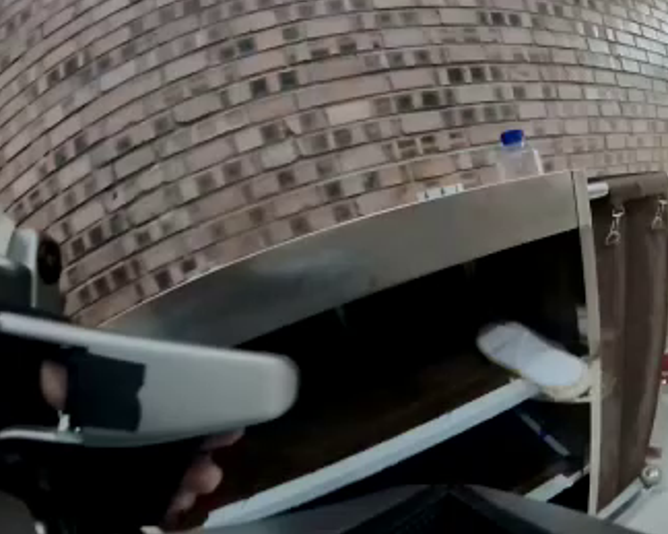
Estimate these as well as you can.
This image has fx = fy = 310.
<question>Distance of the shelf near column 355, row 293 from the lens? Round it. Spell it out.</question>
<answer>thirty-three centimetres</answer>
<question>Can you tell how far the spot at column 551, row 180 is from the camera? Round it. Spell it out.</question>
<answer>thirty-two centimetres</answer>
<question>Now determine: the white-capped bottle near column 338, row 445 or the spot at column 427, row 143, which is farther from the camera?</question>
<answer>no white-capped bottle in this image</answer>
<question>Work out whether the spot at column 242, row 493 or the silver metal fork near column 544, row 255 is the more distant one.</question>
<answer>silver metal fork not found</answer>
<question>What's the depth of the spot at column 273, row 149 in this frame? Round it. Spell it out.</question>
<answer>eighty centimetres</answer>
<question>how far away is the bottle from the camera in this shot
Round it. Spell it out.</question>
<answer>thirty-seven centimetres</answer>
